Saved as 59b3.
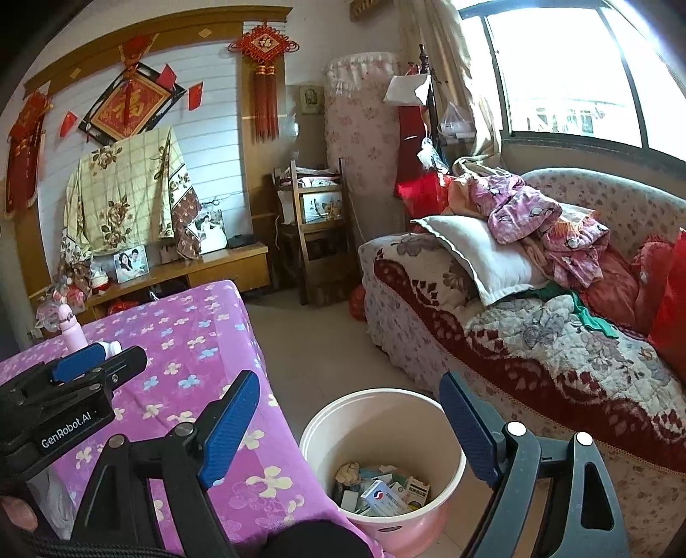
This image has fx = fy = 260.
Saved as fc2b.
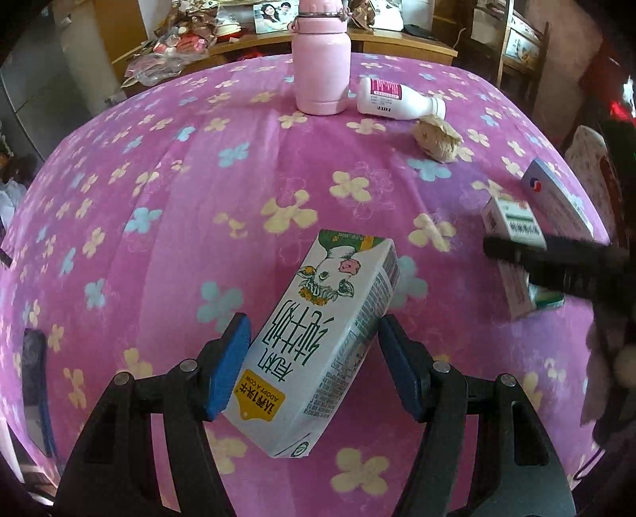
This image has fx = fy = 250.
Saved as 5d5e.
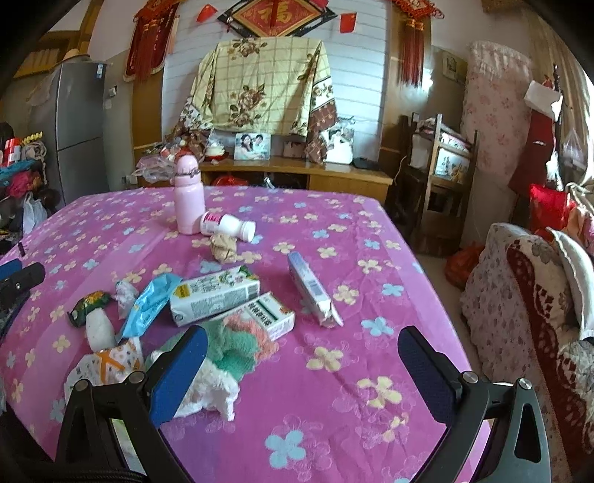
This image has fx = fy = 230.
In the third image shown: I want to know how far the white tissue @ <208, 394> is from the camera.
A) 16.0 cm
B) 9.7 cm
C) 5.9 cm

A

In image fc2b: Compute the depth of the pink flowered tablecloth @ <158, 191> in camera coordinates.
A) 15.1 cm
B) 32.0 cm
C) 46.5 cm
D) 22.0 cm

D

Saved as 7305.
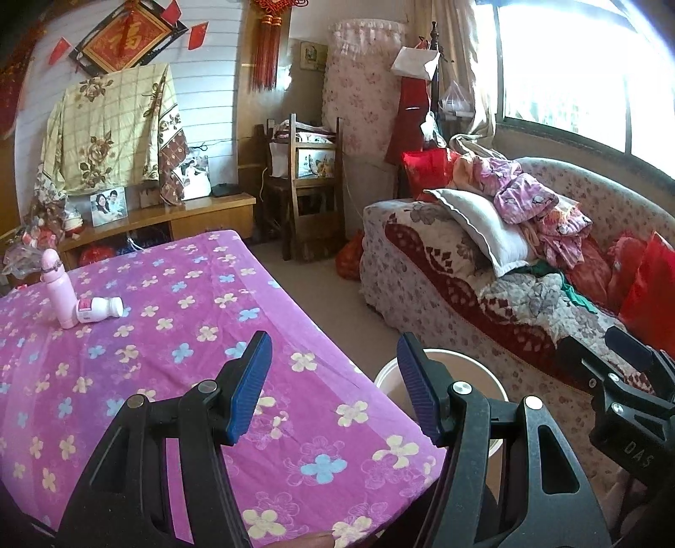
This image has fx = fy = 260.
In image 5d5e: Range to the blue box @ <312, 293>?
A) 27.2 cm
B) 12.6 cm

A

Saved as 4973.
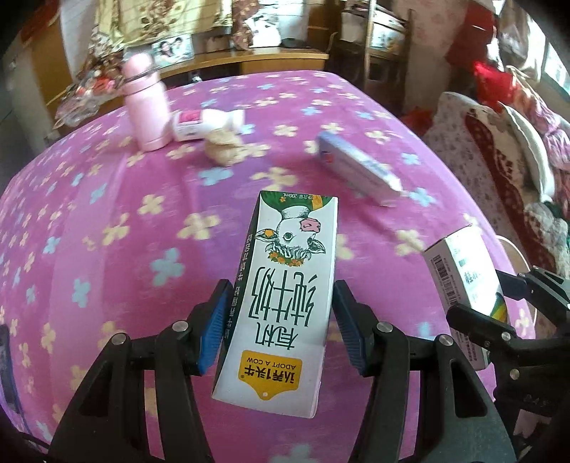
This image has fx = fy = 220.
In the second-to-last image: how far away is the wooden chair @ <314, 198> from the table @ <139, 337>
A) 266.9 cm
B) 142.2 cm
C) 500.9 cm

B

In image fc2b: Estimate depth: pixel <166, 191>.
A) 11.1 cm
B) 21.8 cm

B

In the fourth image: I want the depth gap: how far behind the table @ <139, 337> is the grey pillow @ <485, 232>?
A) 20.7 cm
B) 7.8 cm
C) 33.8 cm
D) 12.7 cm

C

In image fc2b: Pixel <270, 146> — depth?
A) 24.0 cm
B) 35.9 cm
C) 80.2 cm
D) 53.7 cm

A

